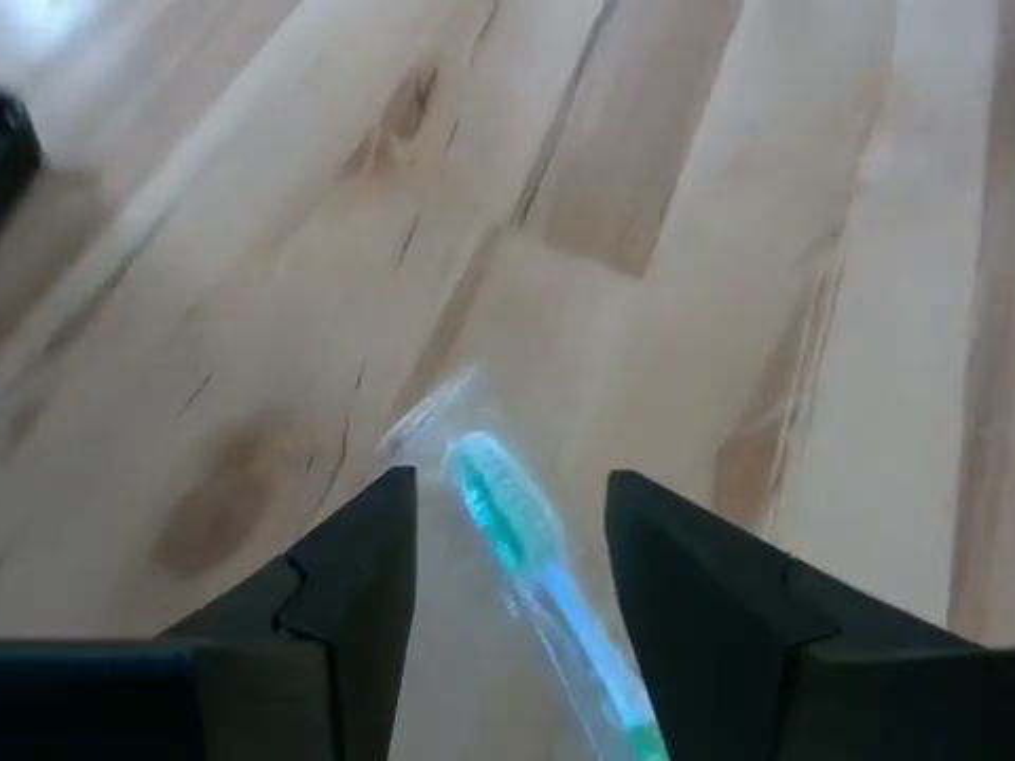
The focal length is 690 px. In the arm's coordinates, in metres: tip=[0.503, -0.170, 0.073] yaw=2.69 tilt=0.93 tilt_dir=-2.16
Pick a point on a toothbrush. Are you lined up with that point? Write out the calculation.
Toothbrush: at (529, 554)
Spot straight below the gripper: (456, 582)
Offset right in the picture ≈ 0.015 m
Offset up in the picture ≈ 0.004 m
Picture right, in the arm's axes = (cos(yaw), sin(yaw)) = (cos(2.69), sin(2.69)) = (-0.900, 0.436)
Picture up, in the arm's axes = (-sin(yaw), cos(yaw)) = (-0.436, -0.900)
Move = offset right * picture right + offset up * picture up = 0.015 * (-0.900, 0.436) + 0.004 * (-0.436, -0.900) = (-0.015, 0.003) m
Target = tip + move = (0.503, -0.170) + (-0.015, 0.003) = (0.488, -0.167) m
Length of the move = sqrt((-0.015)^2 + 0.003^2) = 0.015 m
Lined up (within 0.02 m)? 0.015 < 0.02, so yes
